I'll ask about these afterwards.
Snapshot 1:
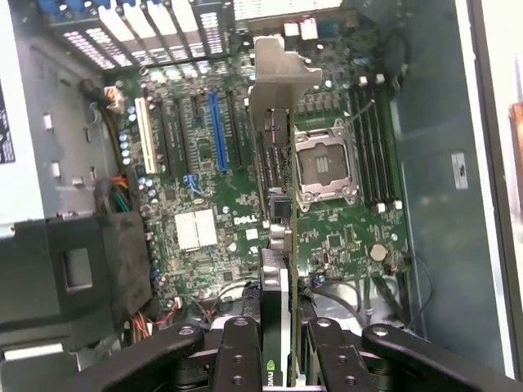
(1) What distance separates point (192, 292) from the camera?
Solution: 380 millimeters.
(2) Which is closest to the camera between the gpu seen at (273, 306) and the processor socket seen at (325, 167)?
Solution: The gpu.
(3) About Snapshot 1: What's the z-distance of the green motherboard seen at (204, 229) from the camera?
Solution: 371 millimeters.
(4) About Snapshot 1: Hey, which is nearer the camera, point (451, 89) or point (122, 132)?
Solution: Point (451, 89).
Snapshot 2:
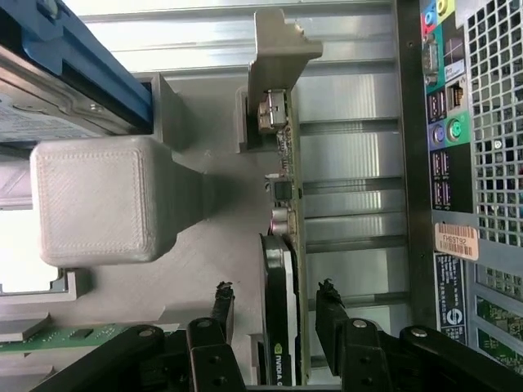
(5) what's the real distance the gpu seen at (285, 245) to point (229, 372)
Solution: 74 millimeters.
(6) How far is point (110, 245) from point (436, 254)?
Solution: 198 millimeters.
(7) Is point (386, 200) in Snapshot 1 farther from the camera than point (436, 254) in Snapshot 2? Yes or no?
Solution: Yes.
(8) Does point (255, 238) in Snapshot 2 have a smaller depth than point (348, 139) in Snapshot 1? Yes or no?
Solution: Yes.
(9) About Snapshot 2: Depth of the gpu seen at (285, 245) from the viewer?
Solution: 146 millimeters.
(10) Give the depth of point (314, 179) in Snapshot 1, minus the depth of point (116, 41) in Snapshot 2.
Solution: 167 millimeters.
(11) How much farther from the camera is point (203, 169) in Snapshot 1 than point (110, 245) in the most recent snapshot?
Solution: 310 millimeters.
